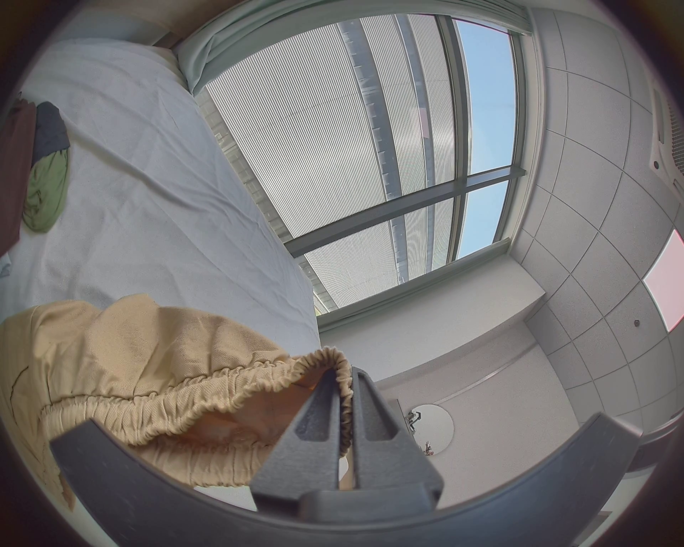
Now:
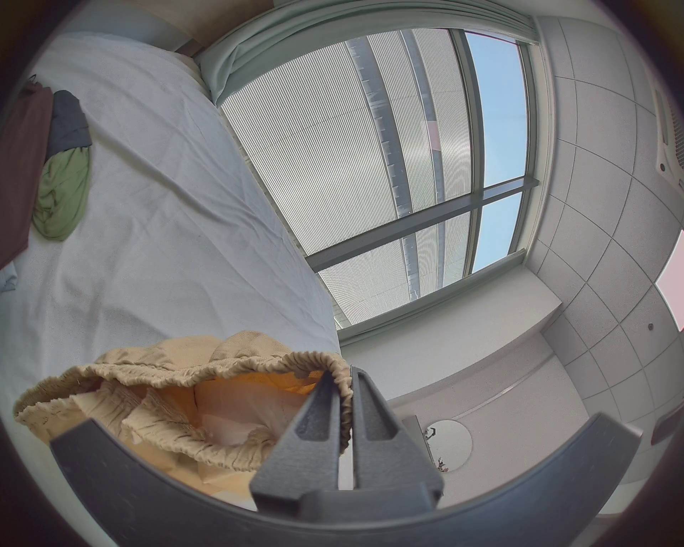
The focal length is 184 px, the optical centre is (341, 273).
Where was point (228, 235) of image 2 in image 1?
[198, 220]
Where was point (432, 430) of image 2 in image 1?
[417, 414]
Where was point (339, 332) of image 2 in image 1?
[322, 317]
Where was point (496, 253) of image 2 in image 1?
[481, 241]
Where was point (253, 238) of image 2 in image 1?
[225, 223]
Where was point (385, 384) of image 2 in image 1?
[368, 368]
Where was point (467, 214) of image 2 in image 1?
[450, 200]
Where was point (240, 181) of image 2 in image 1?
[214, 167]
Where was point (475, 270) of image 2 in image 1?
[458, 257]
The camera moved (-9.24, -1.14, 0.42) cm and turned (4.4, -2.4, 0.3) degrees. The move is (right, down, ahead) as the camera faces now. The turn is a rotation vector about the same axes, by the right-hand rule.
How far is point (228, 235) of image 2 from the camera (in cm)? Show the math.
Match in image 1: (198, 220)
Lens distortion: too large to triangulate
Estimated depth ~ 52.5 cm
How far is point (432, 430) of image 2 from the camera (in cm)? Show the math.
Match in image 1: (417, 414)
Lens distortion: too large to triangulate
Estimated depth ~ 160.7 cm
